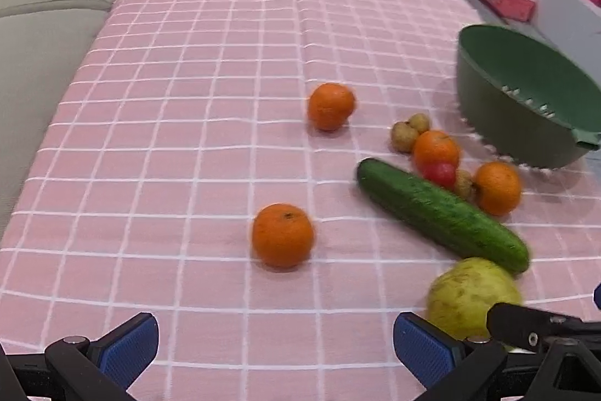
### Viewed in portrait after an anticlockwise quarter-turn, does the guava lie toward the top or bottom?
top

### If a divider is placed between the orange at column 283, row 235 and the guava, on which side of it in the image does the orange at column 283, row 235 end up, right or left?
left

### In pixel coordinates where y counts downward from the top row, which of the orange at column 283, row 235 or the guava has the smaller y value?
the orange

